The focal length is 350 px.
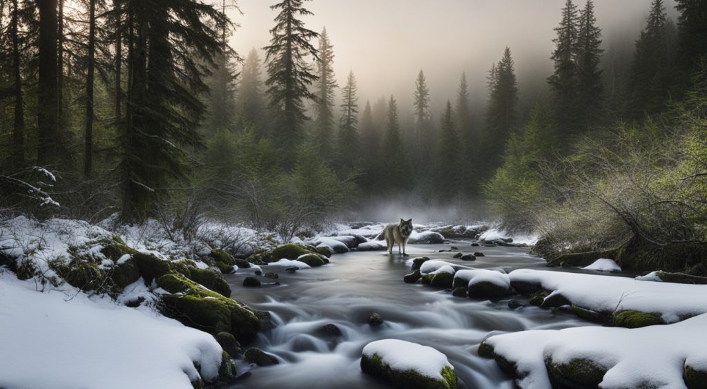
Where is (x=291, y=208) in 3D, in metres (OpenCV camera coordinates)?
(-3.20, 0.71, 17.84)

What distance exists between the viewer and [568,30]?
145 feet

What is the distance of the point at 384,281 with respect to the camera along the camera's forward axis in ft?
34.0

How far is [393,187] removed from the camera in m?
51.8

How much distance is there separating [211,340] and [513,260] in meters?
12.8

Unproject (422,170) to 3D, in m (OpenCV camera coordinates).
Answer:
(12.79, -4.45, 64.12)

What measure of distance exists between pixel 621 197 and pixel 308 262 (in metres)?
9.85

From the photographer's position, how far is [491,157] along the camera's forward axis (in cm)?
4956

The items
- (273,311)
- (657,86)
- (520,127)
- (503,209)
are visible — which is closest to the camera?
(273,311)

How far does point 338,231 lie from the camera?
26281 millimetres

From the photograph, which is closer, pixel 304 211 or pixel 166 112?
pixel 166 112

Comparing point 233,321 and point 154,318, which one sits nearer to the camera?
point 154,318

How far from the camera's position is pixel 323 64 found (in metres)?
51.1

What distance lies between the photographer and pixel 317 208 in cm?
2178

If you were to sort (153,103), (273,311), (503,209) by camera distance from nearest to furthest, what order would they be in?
(273,311) → (153,103) → (503,209)

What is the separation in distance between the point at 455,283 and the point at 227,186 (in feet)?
48.7

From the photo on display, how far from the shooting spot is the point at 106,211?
1071cm

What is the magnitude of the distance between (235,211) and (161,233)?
19.6ft

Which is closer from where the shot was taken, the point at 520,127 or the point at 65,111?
the point at 65,111

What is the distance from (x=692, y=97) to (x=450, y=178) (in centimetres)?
4192

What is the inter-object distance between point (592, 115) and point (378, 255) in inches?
1261

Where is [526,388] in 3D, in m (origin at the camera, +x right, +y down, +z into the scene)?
(2.06, 2.31, 4.15)

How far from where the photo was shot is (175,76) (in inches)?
467
